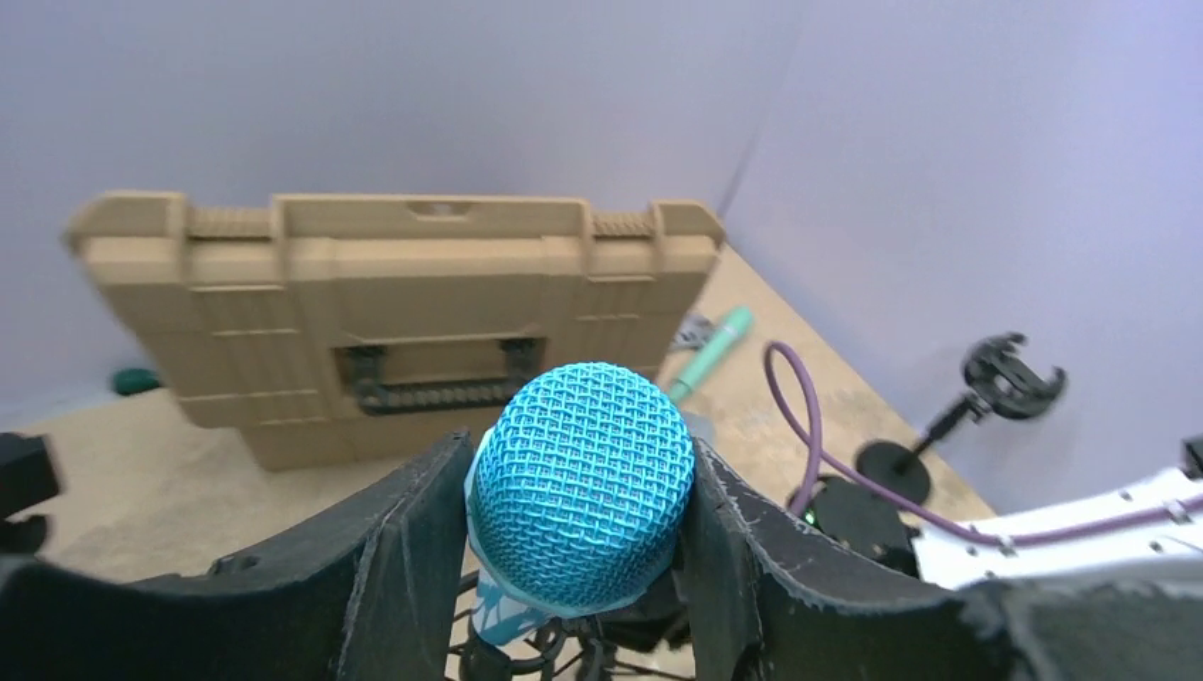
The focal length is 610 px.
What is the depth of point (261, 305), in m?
0.402
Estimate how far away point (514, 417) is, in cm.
11.9
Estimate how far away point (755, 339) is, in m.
1.002
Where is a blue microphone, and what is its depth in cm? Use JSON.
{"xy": [582, 483], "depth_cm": 11.0}
